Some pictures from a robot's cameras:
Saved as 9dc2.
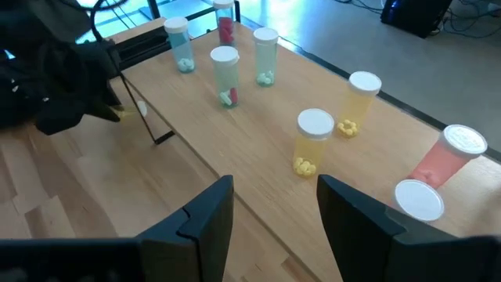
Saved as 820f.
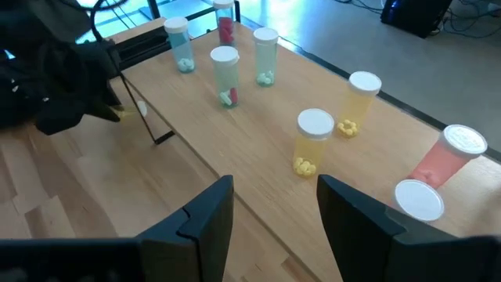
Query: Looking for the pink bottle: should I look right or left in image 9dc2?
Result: right
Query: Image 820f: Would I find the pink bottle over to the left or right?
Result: right
